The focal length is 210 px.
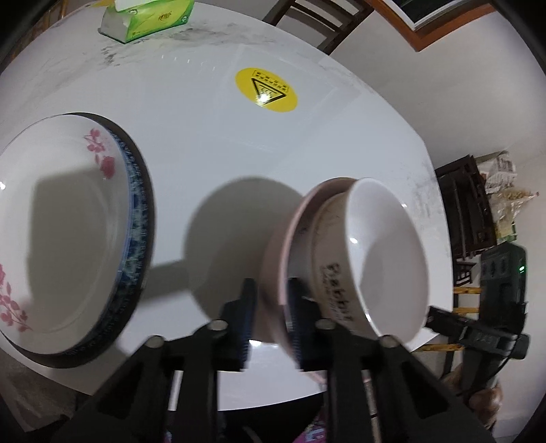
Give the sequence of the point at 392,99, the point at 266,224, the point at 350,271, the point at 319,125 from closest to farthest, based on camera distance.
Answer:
the point at 350,271
the point at 266,224
the point at 319,125
the point at 392,99

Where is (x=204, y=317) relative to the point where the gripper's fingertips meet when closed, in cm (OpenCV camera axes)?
(-5.2, 3.2, 1.7)

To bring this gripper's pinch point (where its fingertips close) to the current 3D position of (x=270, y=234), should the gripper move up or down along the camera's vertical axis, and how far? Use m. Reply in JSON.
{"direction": "up", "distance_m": 0.032}

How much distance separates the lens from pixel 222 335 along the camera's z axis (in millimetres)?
71

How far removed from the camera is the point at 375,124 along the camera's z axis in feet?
1.284

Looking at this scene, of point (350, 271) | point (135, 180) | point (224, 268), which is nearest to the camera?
point (350, 271)

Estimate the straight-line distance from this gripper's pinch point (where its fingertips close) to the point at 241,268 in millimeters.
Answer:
50

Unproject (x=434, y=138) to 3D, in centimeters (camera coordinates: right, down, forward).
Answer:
(139.0, -80.0, 126.9)

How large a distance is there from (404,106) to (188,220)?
1.567 meters

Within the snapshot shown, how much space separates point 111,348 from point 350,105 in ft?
1.681

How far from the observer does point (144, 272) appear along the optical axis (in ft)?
0.374

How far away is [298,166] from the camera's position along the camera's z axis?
23.2cm

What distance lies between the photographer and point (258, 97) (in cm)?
23.1

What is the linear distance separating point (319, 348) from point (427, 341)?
47.2cm

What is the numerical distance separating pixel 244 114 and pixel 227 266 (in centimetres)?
17.0

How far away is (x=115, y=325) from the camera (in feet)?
0.308

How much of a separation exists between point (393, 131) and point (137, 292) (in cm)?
61.5

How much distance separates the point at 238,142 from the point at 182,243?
0.382 feet

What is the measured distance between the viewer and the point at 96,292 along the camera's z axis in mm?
92

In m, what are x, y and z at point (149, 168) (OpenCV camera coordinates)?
(-0.104, -0.054, 0.151)

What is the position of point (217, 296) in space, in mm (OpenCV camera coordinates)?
(-43, 52, 157)

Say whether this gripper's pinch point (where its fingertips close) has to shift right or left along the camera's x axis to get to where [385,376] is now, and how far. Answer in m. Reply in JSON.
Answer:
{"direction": "right", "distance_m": 0.037}

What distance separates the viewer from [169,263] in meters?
0.145

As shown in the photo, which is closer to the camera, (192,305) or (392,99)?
(192,305)

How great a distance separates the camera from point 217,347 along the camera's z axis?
0.068 meters

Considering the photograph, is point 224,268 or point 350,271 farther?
point 224,268

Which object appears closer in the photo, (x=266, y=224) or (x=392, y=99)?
(x=266, y=224)
